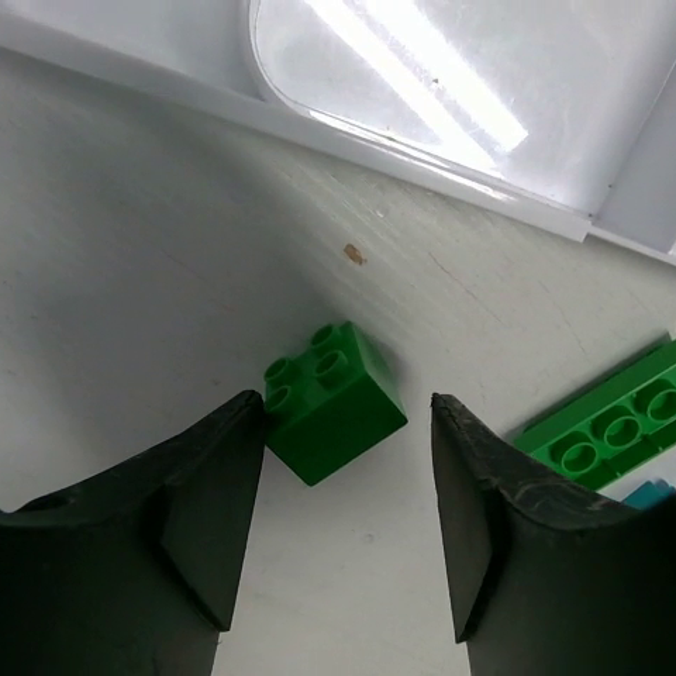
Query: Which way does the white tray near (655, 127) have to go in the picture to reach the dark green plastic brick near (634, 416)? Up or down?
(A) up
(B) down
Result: (B) down
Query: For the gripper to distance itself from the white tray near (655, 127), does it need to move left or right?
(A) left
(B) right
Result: (A) left
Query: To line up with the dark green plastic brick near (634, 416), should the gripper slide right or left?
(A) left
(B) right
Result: (B) right
